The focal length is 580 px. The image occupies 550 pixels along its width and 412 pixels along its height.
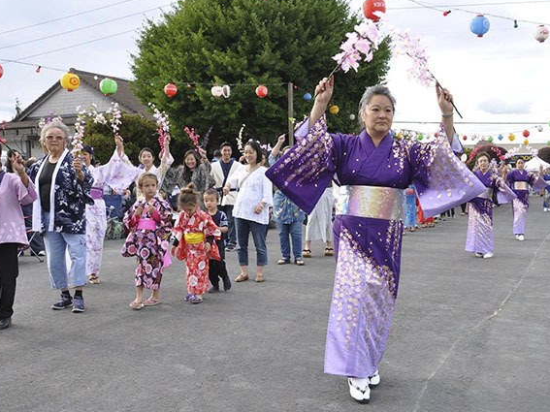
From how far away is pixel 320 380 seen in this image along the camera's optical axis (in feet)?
12.0

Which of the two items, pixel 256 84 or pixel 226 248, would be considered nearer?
pixel 226 248

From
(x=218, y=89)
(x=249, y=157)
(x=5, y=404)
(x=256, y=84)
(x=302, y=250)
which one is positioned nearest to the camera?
(x=5, y=404)

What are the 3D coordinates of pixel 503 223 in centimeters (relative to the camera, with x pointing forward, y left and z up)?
(1667, -655, -50)

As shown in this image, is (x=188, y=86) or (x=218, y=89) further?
(x=188, y=86)

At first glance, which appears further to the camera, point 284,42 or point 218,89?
point 284,42

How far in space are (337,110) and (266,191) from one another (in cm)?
1349

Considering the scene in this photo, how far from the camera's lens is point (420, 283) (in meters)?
6.99

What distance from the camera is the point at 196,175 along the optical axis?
8593 mm

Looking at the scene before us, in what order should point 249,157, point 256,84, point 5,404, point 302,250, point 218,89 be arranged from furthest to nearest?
1. point 256,84
2. point 218,89
3. point 302,250
4. point 249,157
5. point 5,404

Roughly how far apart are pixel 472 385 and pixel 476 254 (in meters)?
6.29

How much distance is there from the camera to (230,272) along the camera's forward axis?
7804 mm

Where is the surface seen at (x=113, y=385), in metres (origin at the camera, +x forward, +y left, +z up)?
(3.58, 1.00, -1.11)

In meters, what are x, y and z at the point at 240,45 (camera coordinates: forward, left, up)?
(20.04, 1.21, 5.56)

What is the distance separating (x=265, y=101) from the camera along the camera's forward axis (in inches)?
803

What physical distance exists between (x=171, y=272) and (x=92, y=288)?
125 cm

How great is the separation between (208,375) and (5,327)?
231 cm

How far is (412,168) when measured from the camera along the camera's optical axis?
3.65 meters

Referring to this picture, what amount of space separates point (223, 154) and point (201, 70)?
11.6 m

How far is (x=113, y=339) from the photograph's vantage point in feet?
15.1

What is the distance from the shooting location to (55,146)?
18.2ft

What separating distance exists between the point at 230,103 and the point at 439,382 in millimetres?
17624

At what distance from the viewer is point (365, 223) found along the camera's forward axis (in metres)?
3.49
